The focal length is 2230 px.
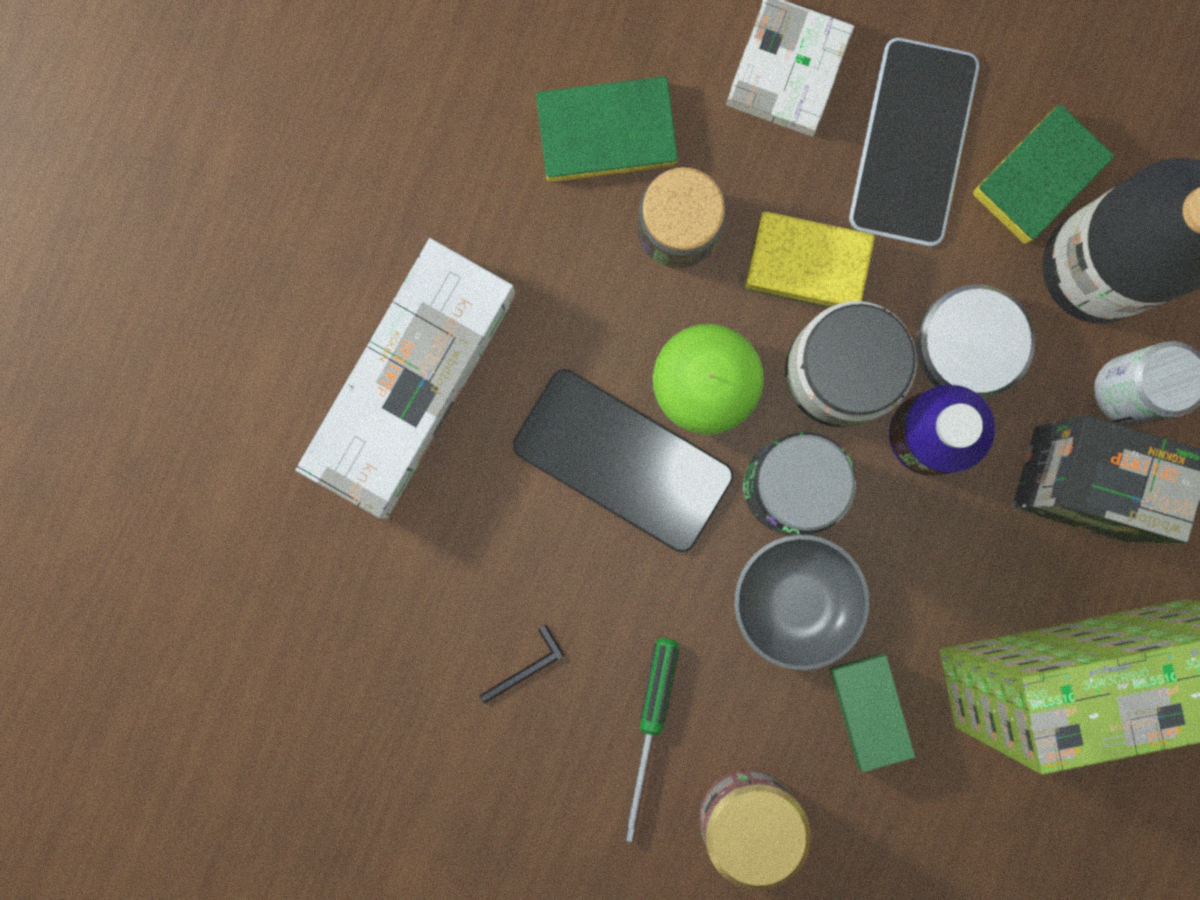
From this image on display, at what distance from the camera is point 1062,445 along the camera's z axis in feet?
5.129

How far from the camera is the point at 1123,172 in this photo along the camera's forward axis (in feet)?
5.569

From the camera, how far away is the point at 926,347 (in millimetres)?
1658

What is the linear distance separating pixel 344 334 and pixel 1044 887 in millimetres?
673

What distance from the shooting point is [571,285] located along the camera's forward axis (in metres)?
1.693

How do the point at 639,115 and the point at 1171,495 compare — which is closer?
the point at 1171,495

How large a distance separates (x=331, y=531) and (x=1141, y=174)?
25.54 inches

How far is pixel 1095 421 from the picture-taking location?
4.963ft

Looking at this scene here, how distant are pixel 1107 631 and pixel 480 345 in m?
0.494

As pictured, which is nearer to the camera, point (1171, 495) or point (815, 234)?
point (1171, 495)

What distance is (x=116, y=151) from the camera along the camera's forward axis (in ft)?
5.563

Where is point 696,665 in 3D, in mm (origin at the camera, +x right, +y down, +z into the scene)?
(73, 163, 1683)

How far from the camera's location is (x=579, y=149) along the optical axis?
167.1cm

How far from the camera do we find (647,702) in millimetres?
1667

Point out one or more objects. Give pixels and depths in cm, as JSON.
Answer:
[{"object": "jar", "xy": [681, 217], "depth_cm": 158.8}, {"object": "phone", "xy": [623, 460], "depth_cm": 168.0}]

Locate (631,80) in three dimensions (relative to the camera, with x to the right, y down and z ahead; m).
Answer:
(0.024, -0.278, 1.674)

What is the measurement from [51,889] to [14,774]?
9.1 cm
